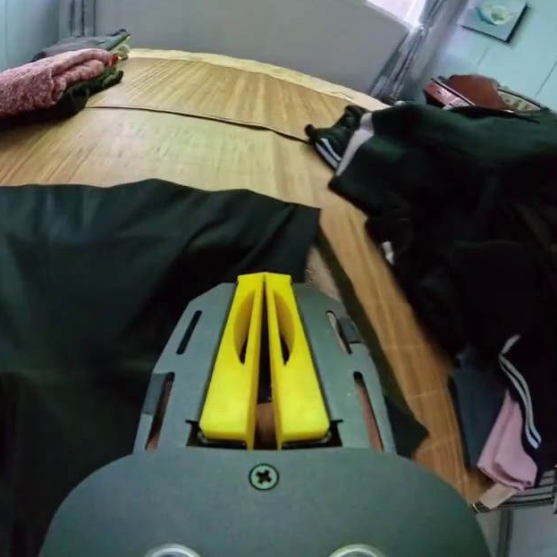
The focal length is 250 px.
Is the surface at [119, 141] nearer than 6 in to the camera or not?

no

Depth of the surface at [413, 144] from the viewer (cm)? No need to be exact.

I'd estimate 38 cm.

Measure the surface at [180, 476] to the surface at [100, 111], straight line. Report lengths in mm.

About 659 mm.

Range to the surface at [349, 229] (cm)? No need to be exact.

Maybe 38 cm.

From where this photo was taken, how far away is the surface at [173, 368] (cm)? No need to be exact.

Its depth is about 7 cm.

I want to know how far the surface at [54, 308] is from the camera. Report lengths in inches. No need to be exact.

I'd say 7 in.

